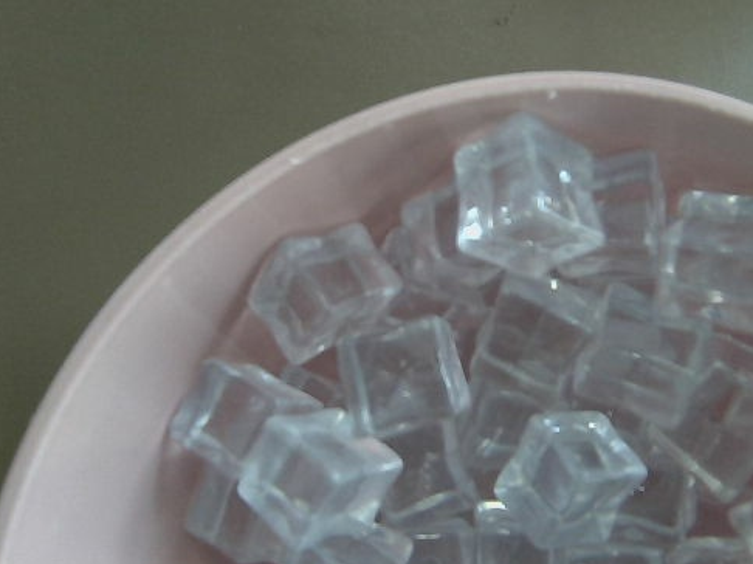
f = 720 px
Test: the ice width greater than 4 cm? Nope.
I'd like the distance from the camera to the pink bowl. 13.1 cm.
